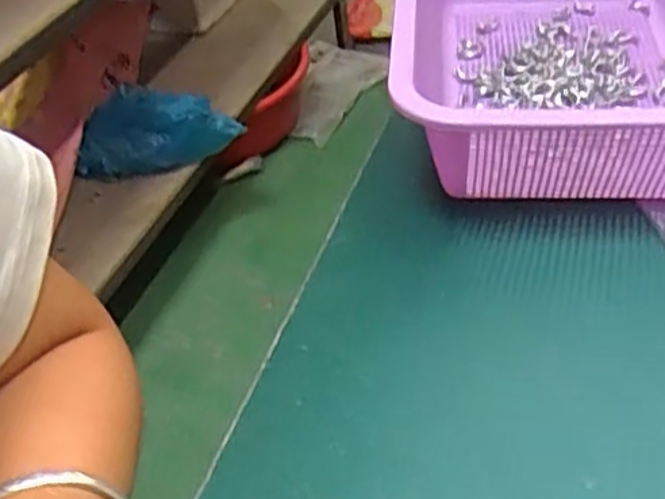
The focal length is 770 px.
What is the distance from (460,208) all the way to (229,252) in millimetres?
1095

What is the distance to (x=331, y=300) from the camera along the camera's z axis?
401 millimetres

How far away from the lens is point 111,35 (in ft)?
4.881

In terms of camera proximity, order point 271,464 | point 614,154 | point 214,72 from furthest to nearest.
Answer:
1. point 214,72
2. point 614,154
3. point 271,464

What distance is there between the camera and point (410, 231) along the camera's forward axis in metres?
0.435

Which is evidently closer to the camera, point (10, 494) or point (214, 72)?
point (10, 494)

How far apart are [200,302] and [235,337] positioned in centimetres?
13.2

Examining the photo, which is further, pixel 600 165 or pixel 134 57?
pixel 134 57

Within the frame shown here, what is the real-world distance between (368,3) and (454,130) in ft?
5.670

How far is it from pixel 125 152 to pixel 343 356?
1.029 metres

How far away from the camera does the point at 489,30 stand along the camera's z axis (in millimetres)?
559

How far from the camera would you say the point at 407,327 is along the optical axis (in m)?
0.384

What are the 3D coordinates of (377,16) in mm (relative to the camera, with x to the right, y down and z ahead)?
(115, -589, 1953)

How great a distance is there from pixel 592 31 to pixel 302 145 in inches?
45.69

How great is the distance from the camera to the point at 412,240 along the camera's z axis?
0.430 meters

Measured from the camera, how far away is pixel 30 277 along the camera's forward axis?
0.311 metres

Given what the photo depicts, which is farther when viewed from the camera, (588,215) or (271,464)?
(588,215)

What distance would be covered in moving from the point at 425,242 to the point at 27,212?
21.1cm

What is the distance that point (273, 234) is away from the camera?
148.9 centimetres

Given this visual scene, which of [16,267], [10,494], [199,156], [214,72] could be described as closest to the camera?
[10,494]

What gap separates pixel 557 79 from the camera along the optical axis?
49.5 cm

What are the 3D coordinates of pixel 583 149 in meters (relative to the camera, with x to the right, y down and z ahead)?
(0.126, -0.050, 0.386)

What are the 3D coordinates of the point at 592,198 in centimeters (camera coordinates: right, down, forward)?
(14.5, -2.9, 43.0)
